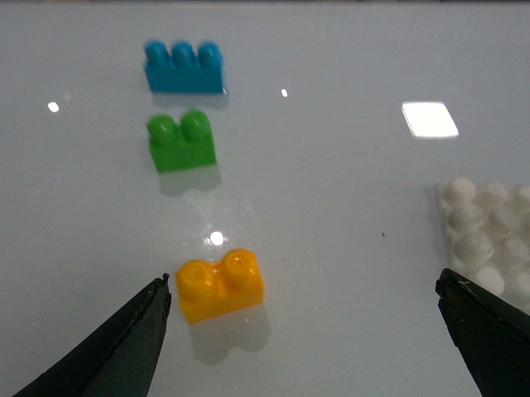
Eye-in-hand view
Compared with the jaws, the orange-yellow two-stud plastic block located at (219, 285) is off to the left.
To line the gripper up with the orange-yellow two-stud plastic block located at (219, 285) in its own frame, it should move 0.041 metres to the left and 0.101 metres down.
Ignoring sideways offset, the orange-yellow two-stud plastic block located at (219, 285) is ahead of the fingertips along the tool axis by 0.099 metres.
